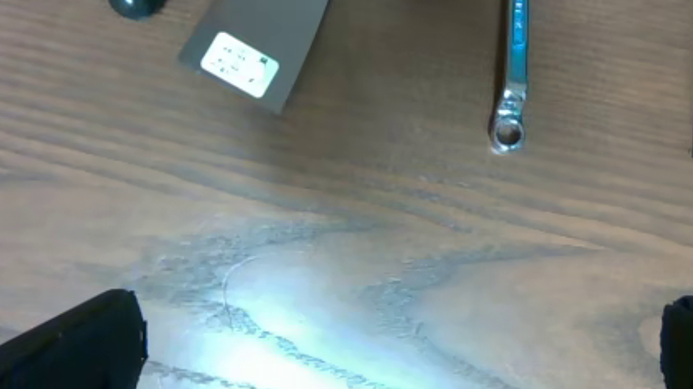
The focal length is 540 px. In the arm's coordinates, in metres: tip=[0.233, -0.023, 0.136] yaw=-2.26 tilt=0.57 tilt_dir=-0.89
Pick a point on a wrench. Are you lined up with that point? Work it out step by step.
Wrench: at (508, 125)
Spot straight below the gripper: (360, 241)
Error right in the picture ≈ 0.066 m
Error up in the picture ≈ 0.053 m
Picture right, in the arm's axes = (cos(yaw), sin(yaw)) = (cos(-2.26), sin(-2.26)) = (-0.636, -0.772)
Picture up, in the arm's axes = (-sin(yaw), cos(yaw)) = (0.772, -0.636)
Move = error right × picture right + error up × picture up = 0.066 × (-0.636, -0.772) + 0.053 × (0.772, -0.636) = (-0.001, -0.085) m
New position = tip + move = (0.233, -0.023) + (-0.001, -0.085) = (0.232, -0.108) m
Distance to move = √((-0.001)² + (-0.085)²) = 0.085 m
Lined up (within 0.02 m)? 0.085 ≥ 0.02, so no
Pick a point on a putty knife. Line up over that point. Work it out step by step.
Putty knife: at (248, 43)
Spot straight below the gripper: (360, 241)
Error right in the picture ≈ -0.052 m
Error up in the picture ≈ 0.087 m
Picture right, in the arm's axes = (cos(yaw), sin(yaw)) = (cos(-2.26), sin(-2.26)) = (-0.636, -0.772)
Picture up, in the arm's axes = (-sin(yaw), cos(yaw)) = (0.772, -0.636)
Move = error right × picture right + error up × picture up = -0.052 × (-0.636, -0.772) + 0.087 × (0.772, -0.636) = (0.100, -0.015) m
New position = tip + move = (0.233, -0.023) + (0.100, -0.015) = (0.333, -0.038) m
Distance to move = √(0.100² + (-0.015)²) = 0.101 m
Lined up to begin with (within 0.02 m)? 0.101 ≥ 0.02, so no
